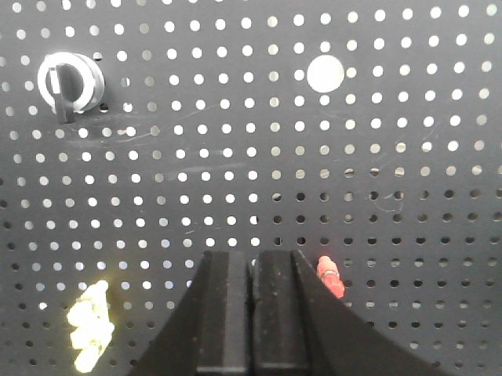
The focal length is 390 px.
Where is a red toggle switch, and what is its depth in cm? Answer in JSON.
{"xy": [330, 276], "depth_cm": 25.2}
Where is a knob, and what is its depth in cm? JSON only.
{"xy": [69, 81], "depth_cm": 25.0}
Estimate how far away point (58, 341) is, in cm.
30.6
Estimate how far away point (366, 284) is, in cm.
28.0
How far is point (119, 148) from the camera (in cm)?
27.2
